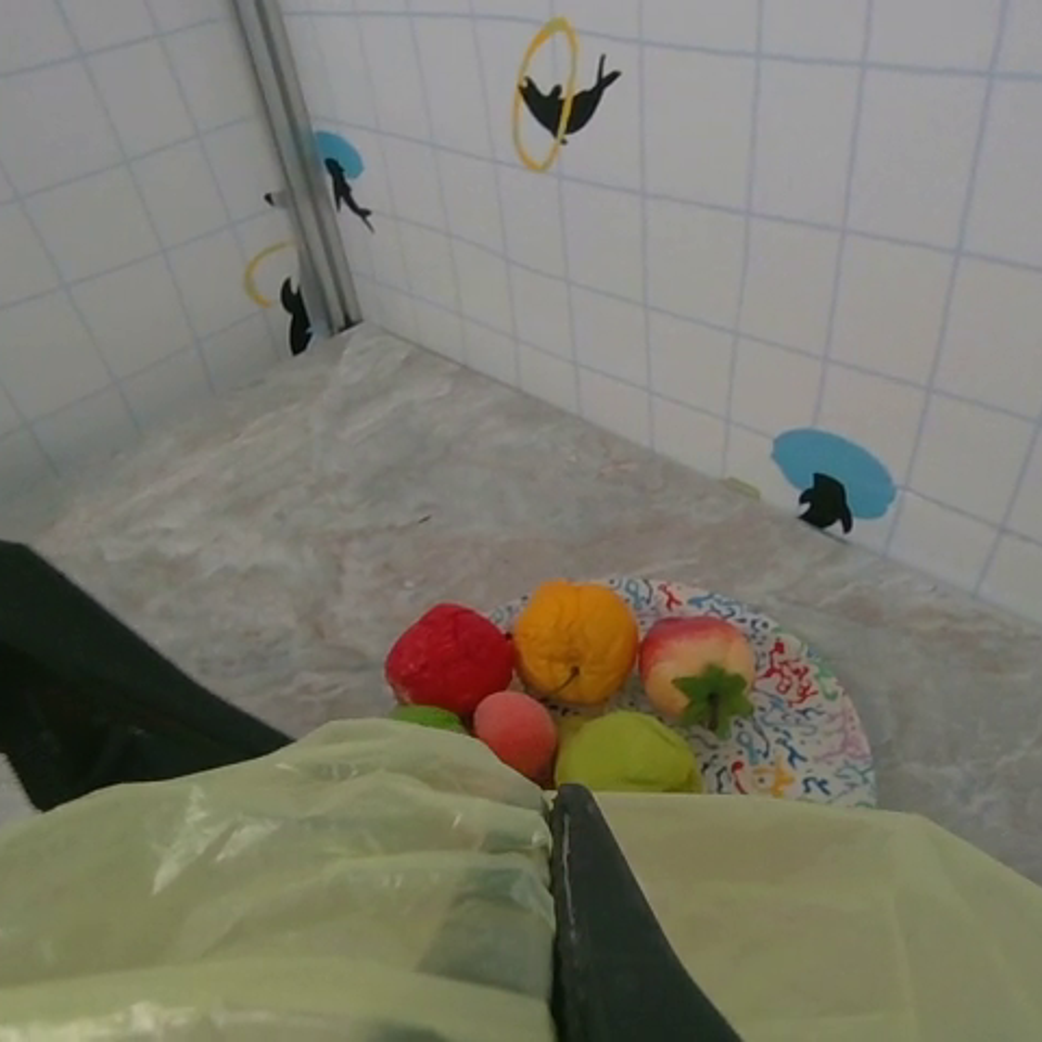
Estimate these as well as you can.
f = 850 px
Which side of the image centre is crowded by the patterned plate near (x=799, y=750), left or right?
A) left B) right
B) right
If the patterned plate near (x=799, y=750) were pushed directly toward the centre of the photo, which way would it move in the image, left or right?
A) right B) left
B) left
